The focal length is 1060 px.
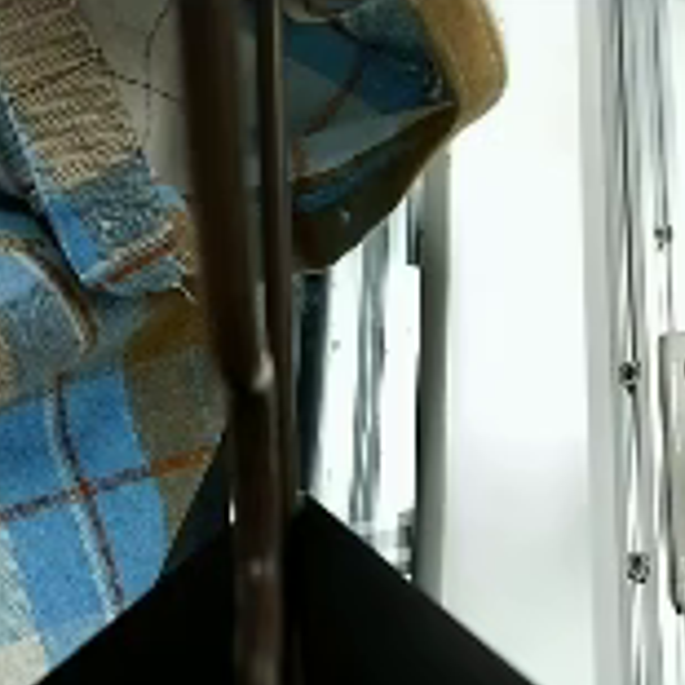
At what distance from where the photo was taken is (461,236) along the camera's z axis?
382 mm

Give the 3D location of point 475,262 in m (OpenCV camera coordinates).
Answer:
(0.046, -0.028, 0.381)

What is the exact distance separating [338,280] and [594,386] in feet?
0.34

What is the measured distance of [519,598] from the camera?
0.35 meters

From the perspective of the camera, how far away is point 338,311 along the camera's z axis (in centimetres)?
35.2

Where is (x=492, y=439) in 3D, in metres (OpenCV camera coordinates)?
(0.050, 0.033, 0.362)

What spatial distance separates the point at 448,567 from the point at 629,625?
70 millimetres

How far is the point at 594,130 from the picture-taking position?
16.80 inches

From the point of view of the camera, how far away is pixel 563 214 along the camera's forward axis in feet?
1.33

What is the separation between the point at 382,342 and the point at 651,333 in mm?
104

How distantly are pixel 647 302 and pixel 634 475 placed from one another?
0.07m

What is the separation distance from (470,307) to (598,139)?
102mm

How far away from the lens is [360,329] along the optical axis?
1.158 feet

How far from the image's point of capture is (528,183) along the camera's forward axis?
0.40 metres

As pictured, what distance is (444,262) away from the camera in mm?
375

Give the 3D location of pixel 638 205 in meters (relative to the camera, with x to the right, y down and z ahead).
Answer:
(0.112, -0.052, 0.415)

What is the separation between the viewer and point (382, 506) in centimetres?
33.6

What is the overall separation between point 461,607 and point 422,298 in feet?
0.34
